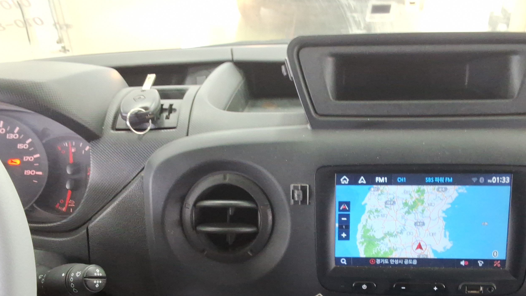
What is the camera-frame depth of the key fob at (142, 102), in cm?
58.0
